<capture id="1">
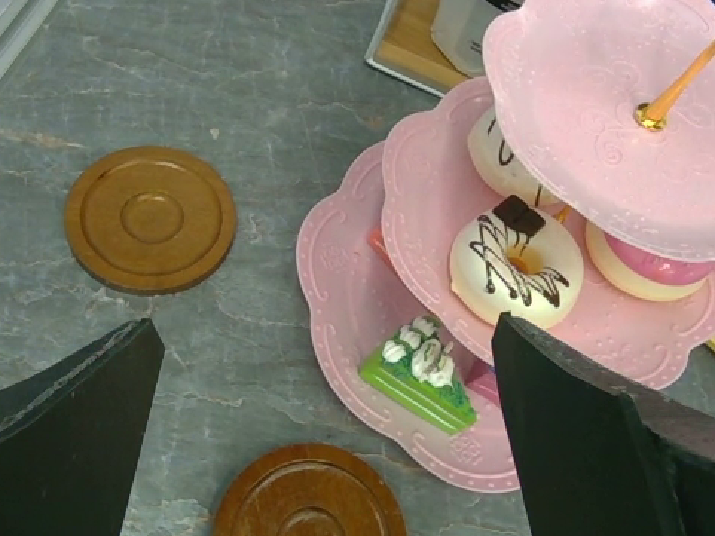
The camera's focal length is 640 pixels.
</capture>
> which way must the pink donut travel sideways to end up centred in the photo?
left
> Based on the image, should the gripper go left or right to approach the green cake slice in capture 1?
right
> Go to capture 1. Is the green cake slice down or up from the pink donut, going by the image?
down
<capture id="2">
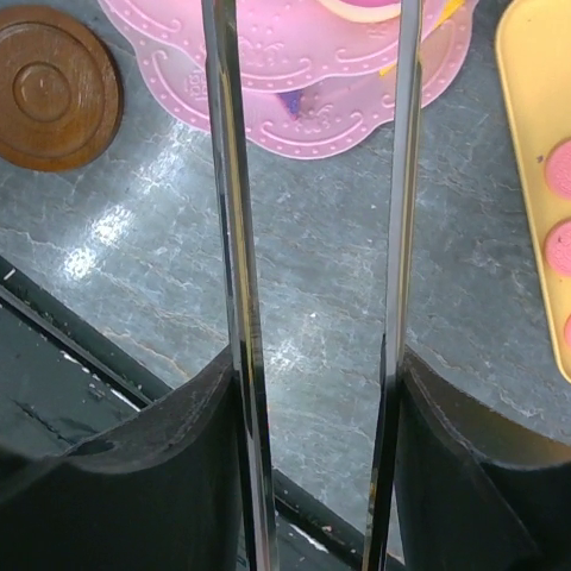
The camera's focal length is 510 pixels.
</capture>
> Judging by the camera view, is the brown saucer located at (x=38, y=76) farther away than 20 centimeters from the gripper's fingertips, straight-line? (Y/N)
Y
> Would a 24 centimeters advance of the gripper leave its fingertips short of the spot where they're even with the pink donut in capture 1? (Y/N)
N
